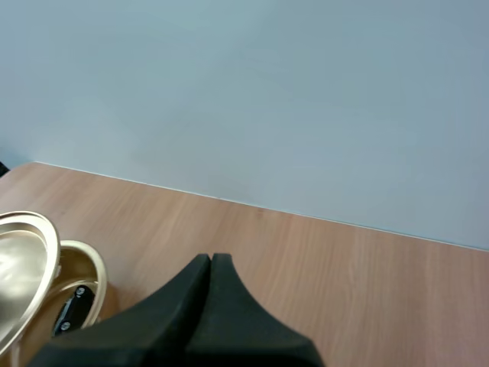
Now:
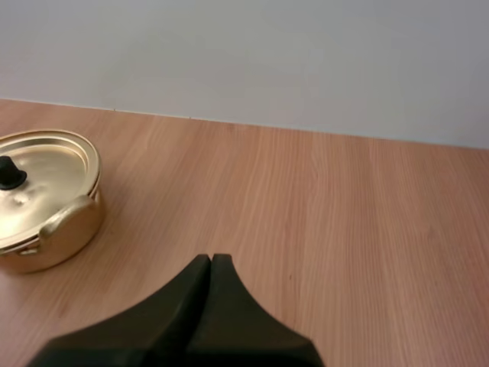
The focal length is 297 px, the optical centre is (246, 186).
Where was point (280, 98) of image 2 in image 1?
[313, 189]
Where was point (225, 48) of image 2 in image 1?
[248, 141]
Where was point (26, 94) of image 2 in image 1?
[75, 164]
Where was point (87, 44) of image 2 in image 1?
[117, 130]
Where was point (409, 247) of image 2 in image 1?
out of view
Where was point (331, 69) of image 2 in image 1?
[373, 168]
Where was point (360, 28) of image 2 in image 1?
[409, 130]
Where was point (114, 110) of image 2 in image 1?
[148, 183]
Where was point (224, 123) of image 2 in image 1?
[253, 206]
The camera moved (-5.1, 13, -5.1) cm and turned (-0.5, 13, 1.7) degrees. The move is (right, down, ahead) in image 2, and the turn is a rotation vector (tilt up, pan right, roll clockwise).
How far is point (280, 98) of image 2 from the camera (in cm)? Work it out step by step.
Same point in image 1: (313, 189)
Lens distortion: small
With the camera's turn undone = (313, 189) rotated by (0.5, -13, -1.7) degrees = (245, 185)
Disparity in y = 185 − 98 = 87 px
Pixels from centre = 185 − 186 = -1 px
Depth = (focal length × move down − pixels from centre × move ahead) / disparity = (297 × 13 − (-1) × (-5.1)) / 87 = (3861 − 5.1) / 87 = 3855.9 / 87 = 44.3 cm
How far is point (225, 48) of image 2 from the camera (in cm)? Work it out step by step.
Same point in image 1: (248, 141)
Lens distortion: small
With the camera's turn undone = (248, 141) rotated by (0.5, -13, -1.7) degrees = (178, 138)
Disparity in y = 138 − 48 = 90 px
Pixels from centre = 138 − 186 = -48 px
Depth = (focal length × move down − pixels from centre × move ahead) / disparity = (297 × 13 − (-48) × (-5.1)) / 90 = (3861 − 244.8) / 90 = 3616.2 / 90 = 40.2 cm
